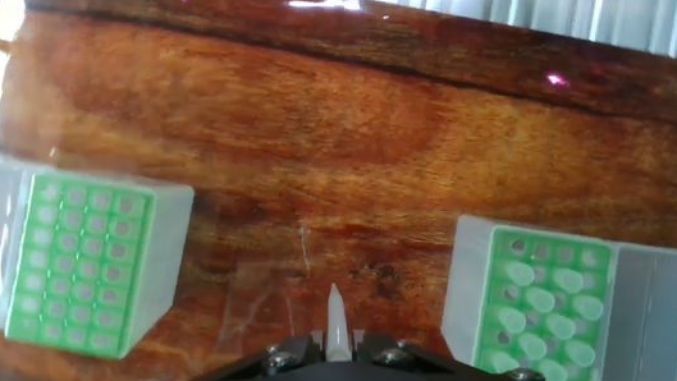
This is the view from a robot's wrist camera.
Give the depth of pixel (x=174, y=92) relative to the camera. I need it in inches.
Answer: About 21 inches.
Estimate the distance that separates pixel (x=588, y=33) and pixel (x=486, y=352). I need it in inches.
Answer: Roughly 13 inches in a straight line.
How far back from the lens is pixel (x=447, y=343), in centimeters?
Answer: Roughly 53 centimeters from the viewpoint.
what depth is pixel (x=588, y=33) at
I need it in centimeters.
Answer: Roughly 55 centimeters from the viewpoint.
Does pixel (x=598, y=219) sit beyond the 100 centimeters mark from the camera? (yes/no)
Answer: No.
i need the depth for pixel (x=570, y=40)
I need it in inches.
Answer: About 22 inches from the camera.
